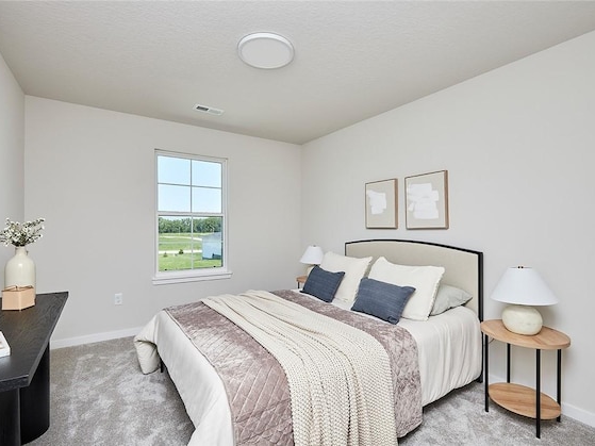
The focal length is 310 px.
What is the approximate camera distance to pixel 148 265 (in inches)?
145

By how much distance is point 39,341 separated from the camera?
1.31 m

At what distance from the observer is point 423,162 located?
122 inches

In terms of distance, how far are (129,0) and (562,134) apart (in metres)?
2.89

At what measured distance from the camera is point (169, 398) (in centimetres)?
229

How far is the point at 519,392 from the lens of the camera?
2.26 m

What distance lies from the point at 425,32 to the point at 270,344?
7.20ft

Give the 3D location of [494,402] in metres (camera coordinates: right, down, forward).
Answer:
(1.40, 1.28, 2.26)

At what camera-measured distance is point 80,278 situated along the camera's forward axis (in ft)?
10.9

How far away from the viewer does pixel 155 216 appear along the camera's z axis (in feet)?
12.3

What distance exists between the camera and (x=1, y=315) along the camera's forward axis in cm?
165

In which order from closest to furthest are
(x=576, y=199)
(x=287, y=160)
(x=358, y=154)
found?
(x=576, y=199), (x=358, y=154), (x=287, y=160)

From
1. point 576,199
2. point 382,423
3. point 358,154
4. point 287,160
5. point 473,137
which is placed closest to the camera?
point 382,423

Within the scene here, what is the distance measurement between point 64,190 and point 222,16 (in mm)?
2563

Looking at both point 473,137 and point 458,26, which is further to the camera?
point 473,137

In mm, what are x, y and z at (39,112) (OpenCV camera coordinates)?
(-2582, -1109, 3116)

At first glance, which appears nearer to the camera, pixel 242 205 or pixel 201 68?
pixel 201 68

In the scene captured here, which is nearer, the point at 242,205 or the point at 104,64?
the point at 104,64

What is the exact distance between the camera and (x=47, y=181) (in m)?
3.17

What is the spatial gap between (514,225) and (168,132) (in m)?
3.69

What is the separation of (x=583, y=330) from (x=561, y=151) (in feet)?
3.98

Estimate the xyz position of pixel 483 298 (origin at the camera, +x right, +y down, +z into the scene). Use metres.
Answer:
(1.54, 0.63, 2.63)

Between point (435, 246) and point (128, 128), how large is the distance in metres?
3.52
